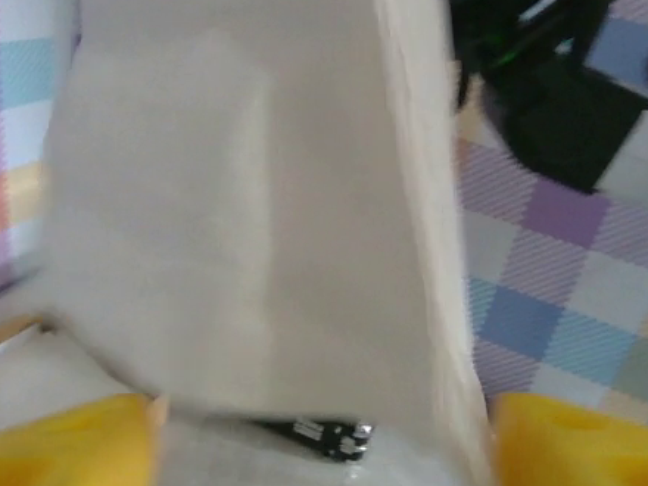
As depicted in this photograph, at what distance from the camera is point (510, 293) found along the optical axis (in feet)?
2.521

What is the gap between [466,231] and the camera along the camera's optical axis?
0.756m

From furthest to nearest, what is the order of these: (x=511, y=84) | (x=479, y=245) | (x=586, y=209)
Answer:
(x=479, y=245) → (x=586, y=209) → (x=511, y=84)

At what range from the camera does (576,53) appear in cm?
26.6

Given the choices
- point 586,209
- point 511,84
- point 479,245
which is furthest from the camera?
point 479,245

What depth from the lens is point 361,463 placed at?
683 mm

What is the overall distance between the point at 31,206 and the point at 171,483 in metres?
0.475

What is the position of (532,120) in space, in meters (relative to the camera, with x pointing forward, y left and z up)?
(0.277, -0.101, 0.060)

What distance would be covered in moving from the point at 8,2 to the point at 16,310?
1.351 ft

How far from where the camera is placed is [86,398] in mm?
644

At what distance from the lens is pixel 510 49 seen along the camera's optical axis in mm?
275

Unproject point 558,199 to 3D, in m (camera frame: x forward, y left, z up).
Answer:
(0.691, -0.281, 0.052)

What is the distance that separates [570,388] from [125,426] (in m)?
0.809

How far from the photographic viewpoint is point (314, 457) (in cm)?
67.6

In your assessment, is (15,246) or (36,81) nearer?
(36,81)

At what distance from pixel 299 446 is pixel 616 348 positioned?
41.5 centimetres

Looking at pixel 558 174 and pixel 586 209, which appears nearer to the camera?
pixel 558 174

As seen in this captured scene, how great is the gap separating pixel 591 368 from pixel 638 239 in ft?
0.626

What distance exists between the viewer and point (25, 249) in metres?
0.866

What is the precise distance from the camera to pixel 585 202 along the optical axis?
2.233 feet

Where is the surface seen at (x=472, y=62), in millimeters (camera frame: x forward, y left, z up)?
(282, -73, 89)

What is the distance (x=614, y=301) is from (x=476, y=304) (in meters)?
0.169
